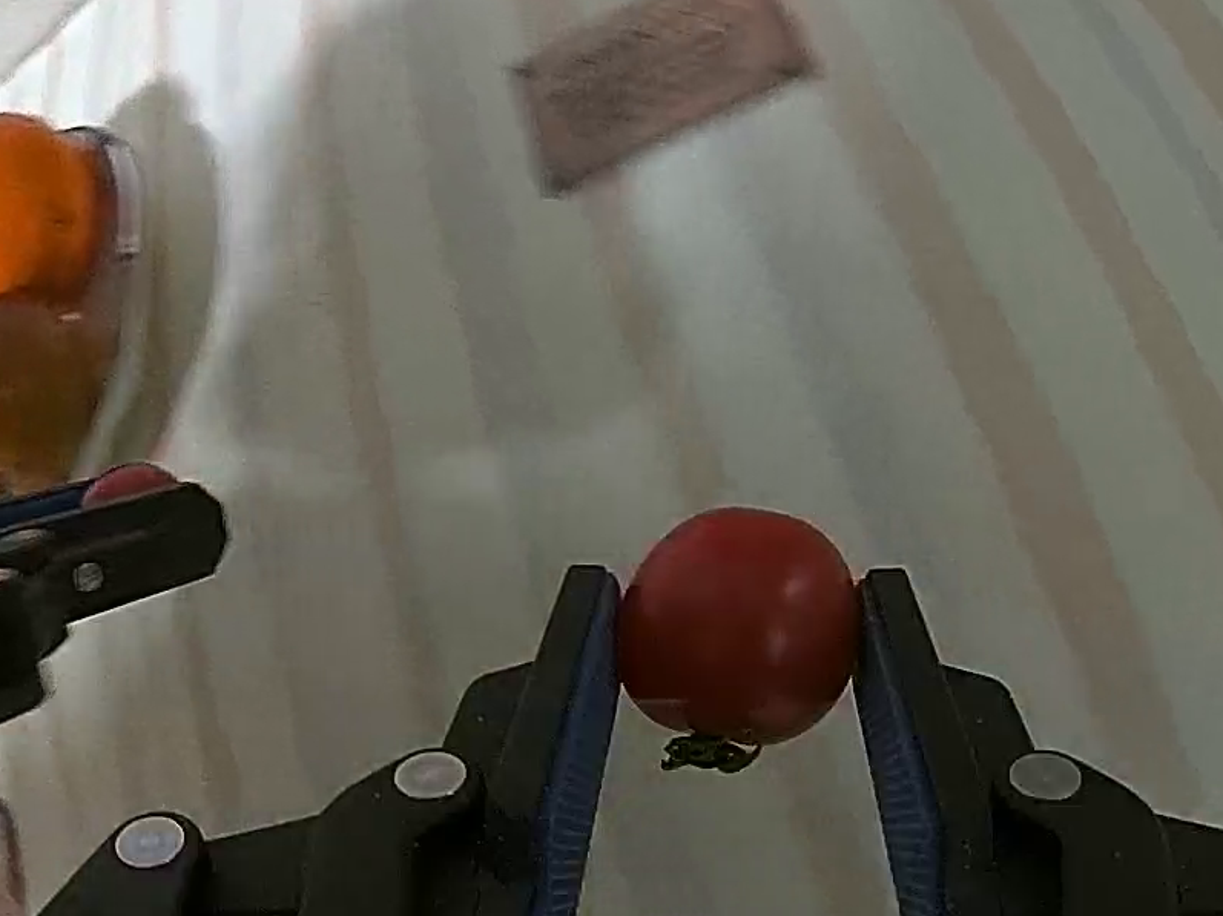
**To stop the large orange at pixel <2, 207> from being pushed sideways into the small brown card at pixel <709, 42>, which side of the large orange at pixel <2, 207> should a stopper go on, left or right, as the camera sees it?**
right

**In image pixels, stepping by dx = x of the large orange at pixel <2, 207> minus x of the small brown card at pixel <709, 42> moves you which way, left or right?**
left

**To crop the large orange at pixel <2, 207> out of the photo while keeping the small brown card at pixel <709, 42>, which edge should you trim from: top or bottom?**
bottom

